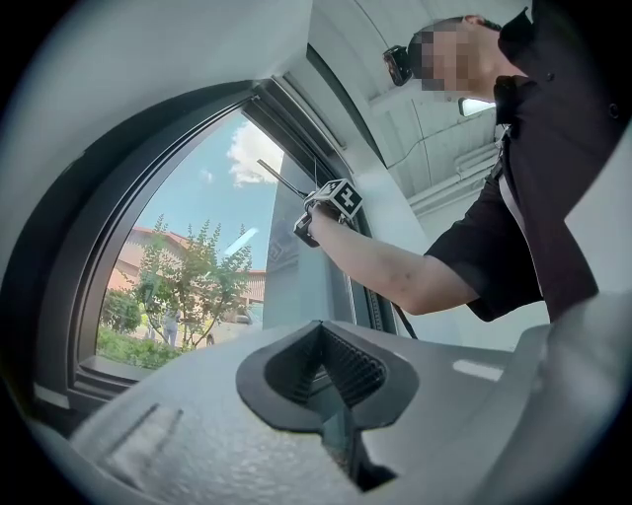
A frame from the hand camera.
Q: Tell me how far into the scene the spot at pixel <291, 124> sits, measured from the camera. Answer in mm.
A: 471
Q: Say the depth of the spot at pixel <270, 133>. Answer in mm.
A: 492
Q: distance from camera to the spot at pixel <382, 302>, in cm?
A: 53.1
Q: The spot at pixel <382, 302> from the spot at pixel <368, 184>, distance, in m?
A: 0.678
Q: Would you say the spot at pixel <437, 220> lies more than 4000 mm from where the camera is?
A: nope
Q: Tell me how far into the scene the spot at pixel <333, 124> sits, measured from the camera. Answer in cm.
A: 101.9
